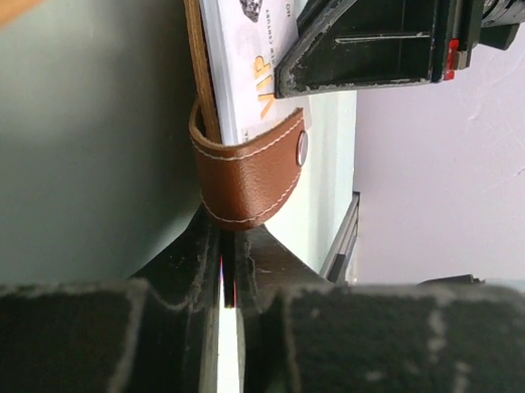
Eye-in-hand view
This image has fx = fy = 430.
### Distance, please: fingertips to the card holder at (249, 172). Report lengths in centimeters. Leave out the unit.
4.3

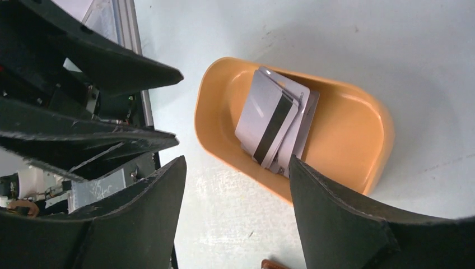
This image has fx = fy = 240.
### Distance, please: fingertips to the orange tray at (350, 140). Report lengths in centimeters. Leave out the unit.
10.8

